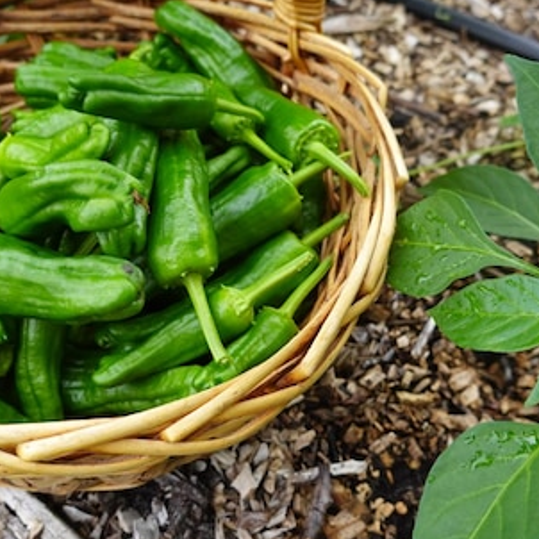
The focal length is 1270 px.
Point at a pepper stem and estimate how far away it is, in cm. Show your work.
Pixel: (206, 316)
Edge pixels: (190, 273), (222, 363)
Span in the image = sqrt((222 - 190)**2 + (363 - 273)**2) = 96 px
True span ~ 3.2 cm
Distance = focal length * true span / span in the image = 1270 * 3.2 / 96 = 42.3 cm
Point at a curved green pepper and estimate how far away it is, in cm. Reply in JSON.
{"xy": [29, 281], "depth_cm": 42.9}
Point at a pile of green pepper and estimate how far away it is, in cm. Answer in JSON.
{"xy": [75, 231], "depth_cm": 43.5}
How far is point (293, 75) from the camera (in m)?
0.523
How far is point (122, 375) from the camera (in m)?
0.437
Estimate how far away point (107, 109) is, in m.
0.459
